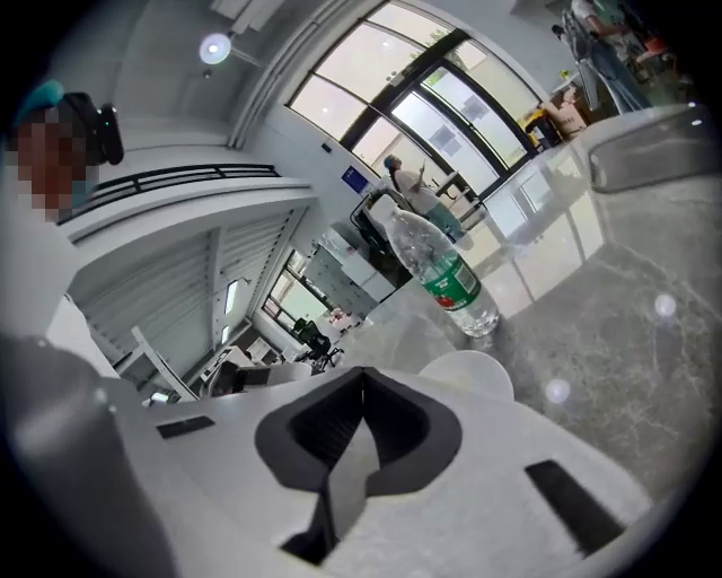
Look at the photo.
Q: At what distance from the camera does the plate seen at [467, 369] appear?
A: 20.0 cm.
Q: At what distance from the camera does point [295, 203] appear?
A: 286.3 cm.
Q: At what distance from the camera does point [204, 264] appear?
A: 222.6 cm.
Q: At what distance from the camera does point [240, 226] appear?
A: 248.8 cm.
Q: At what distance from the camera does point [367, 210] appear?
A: 275.5 cm.
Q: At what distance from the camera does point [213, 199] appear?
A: 153.5 cm.
